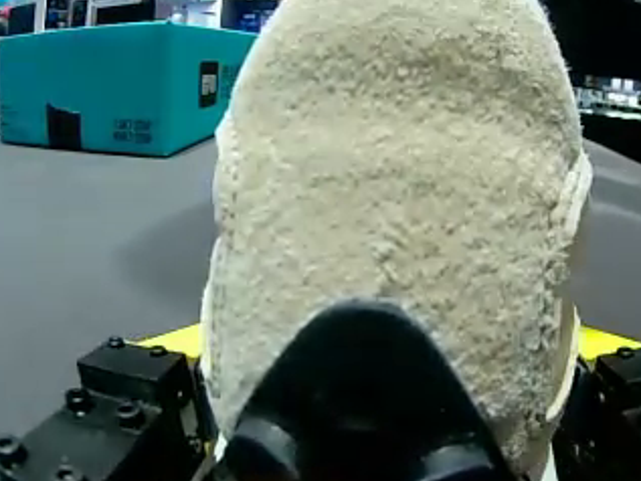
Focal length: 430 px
Depth of point (342,186) from the viewer?
A. 2.5 inches
B. 1.2 inches
A
Point (308,233) — depth?
A. 3.7 inches
B. 5.4 inches
C. 1.7 inches
D. 2.5 inches
D
Tell me the distance between the camera and point (324,170).
A. 2.5 inches
B. 1.7 inches
A
